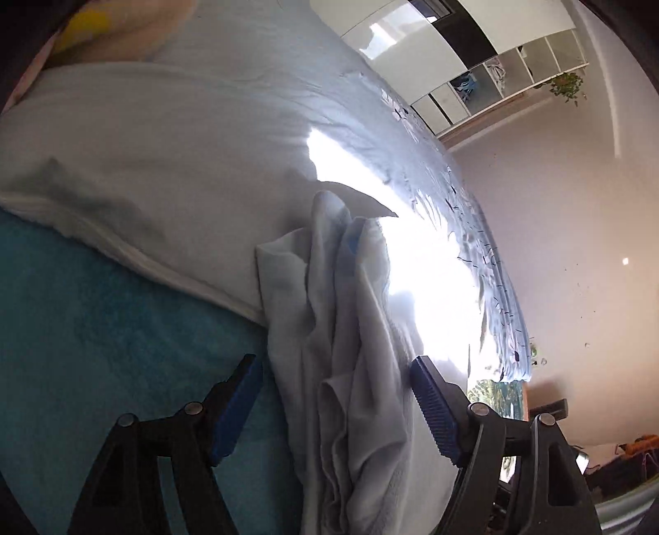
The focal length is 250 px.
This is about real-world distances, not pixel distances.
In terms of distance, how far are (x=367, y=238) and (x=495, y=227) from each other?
8.658 ft

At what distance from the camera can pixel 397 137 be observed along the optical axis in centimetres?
48.4

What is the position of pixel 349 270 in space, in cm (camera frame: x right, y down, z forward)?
(0.8, -1.0, 13.4)

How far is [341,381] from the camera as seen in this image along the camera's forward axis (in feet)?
0.360

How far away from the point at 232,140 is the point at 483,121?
3861mm

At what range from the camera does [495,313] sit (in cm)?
53.0

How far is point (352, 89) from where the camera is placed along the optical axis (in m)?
0.423

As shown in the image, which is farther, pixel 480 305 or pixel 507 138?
pixel 507 138

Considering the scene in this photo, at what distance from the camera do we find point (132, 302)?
0.093 metres

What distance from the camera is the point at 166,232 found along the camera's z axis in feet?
0.332

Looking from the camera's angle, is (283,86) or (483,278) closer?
(283,86)

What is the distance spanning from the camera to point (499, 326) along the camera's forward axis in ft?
1.696

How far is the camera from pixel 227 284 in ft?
0.401

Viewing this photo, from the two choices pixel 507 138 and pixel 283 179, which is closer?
pixel 283 179

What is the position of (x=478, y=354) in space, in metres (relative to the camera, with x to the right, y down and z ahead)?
(0.222, 0.100, 0.332)

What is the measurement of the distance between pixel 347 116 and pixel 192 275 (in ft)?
1.112

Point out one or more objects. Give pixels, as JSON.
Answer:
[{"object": "wardrobe", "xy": [474, 74]}]

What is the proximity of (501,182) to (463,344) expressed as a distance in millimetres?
2818
